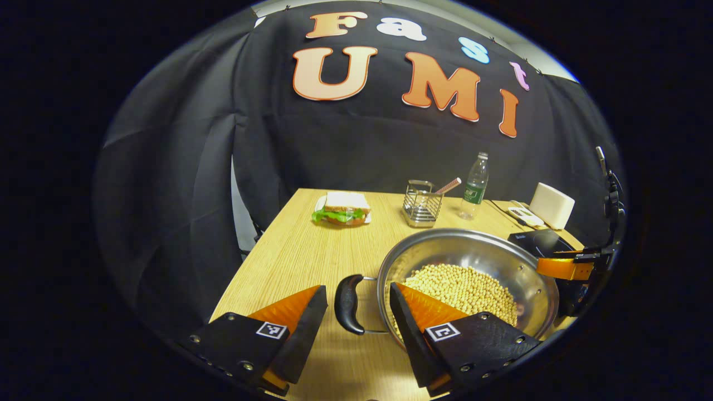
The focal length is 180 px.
Measure the surface at column 351, row 325 to the surface at column 481, row 179, straight line. 0.502 m.
Measure the surface at column 446, row 124 to the surface at column 501, row 218, straight line. 0.453 m.
Measure the surface at column 470, row 151 to the surface at column 369, row 239, straight line. 0.640 m.
For this image, determine the depth of the surface at column 495, row 164. 0.634 m.
